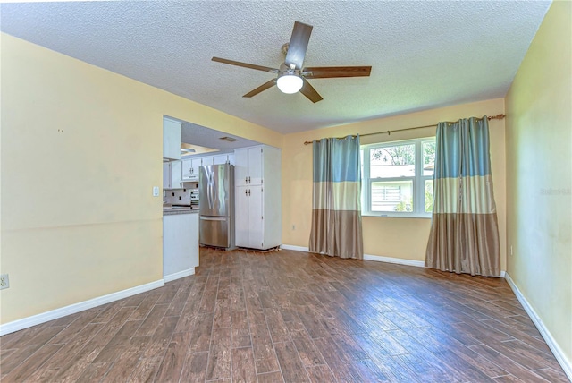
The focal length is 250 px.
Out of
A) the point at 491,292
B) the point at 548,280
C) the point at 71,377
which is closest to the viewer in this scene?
the point at 71,377

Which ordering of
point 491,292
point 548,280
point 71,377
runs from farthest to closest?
1. point 491,292
2. point 548,280
3. point 71,377

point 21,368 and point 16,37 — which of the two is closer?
point 21,368

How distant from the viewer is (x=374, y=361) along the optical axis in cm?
170

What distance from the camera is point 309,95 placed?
2555 mm

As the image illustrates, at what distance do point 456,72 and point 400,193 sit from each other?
6.72 ft

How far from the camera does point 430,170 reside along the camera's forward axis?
13.2 feet

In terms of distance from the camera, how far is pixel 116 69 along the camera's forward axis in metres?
2.62

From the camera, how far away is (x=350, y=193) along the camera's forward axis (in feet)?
14.9

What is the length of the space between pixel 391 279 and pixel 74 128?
4012 millimetres

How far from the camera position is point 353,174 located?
4535 millimetres

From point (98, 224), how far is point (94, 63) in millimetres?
1613

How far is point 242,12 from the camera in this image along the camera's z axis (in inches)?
71.3

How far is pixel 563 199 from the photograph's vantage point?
1666 millimetres

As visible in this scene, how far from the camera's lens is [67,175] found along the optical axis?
7.78ft

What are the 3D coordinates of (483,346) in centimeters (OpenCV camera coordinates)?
(146, 114, 185)

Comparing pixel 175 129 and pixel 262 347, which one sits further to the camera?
pixel 175 129

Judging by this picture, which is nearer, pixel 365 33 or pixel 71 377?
pixel 71 377

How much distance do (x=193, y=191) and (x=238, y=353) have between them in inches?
197

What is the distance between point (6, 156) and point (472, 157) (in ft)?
16.9

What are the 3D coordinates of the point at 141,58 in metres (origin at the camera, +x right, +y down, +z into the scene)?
(-1.39, -1.28, 2.42)

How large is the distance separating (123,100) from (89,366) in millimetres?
2488

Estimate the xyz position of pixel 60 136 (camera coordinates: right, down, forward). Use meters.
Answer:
(-2.11, -0.51, 2.34)
